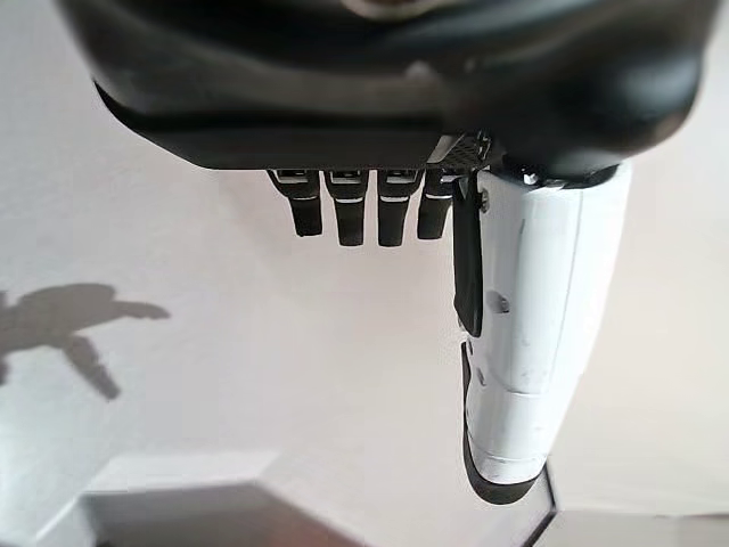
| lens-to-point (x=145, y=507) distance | 52cm. |
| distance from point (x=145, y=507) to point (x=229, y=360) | 23cm. |
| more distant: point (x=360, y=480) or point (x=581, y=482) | Point (x=581, y=482). |
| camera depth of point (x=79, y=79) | 57cm. |
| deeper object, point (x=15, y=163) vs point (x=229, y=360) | Point (x=229, y=360). |
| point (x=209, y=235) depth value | 68cm. |
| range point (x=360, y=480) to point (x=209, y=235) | 63cm. |
